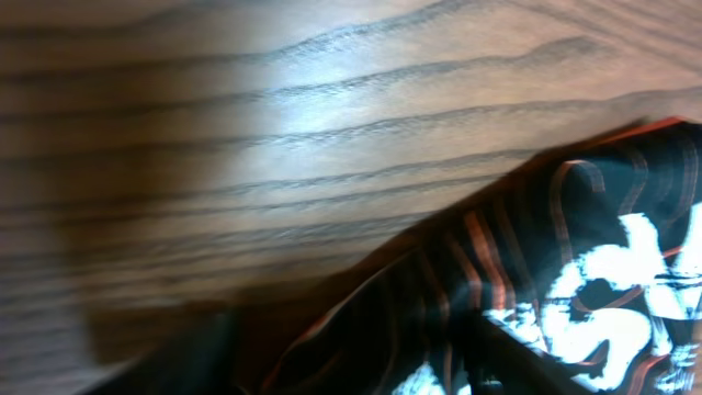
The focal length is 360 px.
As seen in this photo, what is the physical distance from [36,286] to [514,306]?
0.12m

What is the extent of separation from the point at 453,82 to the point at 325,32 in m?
0.04

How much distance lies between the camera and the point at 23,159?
2.85 inches

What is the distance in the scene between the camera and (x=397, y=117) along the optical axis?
10.1 cm

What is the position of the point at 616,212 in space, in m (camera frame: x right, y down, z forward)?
(0.080, 0.004, 0.107)

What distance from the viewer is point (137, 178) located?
8.1 cm

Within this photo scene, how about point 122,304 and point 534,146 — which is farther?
point 534,146

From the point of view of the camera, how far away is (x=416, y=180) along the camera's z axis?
0.11 meters

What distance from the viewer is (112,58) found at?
0.242ft

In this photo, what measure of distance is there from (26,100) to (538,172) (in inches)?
5.59

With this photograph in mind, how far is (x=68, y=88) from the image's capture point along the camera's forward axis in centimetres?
7.2

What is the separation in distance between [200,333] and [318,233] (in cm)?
3.9

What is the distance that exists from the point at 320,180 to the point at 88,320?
66 millimetres

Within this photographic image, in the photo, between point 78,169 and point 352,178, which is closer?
point 78,169

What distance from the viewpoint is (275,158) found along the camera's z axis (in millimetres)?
91

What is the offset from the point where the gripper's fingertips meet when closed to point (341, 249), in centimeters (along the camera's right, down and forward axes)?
(-0.2, -1.9, 0.9)

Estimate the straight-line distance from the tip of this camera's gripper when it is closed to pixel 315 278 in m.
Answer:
0.02

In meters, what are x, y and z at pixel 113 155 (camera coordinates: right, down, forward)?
(-0.053, -0.009, 0.078)

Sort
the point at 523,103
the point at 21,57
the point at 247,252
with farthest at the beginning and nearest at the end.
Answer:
the point at 523,103
the point at 247,252
the point at 21,57

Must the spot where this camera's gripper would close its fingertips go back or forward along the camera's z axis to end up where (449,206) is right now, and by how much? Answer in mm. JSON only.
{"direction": "forward", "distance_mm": 20}

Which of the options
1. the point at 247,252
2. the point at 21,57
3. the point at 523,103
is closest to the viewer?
the point at 21,57

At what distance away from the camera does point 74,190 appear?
0.08 m

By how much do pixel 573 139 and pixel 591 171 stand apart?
29mm

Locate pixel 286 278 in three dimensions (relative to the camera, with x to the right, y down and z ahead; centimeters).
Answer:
(-1.8, 2.2, 10.0)

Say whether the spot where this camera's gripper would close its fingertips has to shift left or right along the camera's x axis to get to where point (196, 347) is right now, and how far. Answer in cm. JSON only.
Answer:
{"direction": "left", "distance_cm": 3.0}

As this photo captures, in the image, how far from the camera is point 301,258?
0.10 m

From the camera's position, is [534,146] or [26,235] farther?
[534,146]
